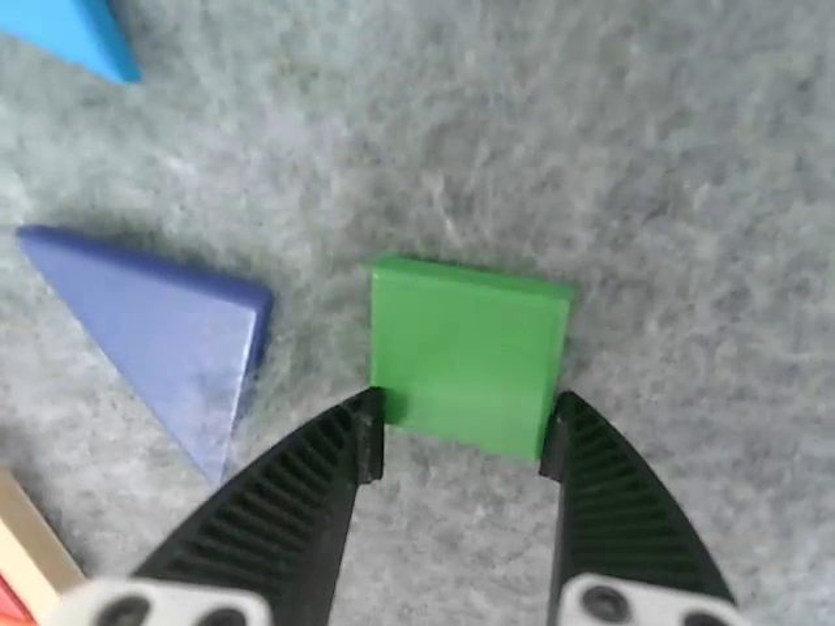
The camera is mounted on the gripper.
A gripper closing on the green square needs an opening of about three centimetres.
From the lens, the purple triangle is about eleven centimetres away.
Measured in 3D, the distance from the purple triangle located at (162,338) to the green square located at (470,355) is six centimetres.
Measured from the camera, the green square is eleven centimetres away.
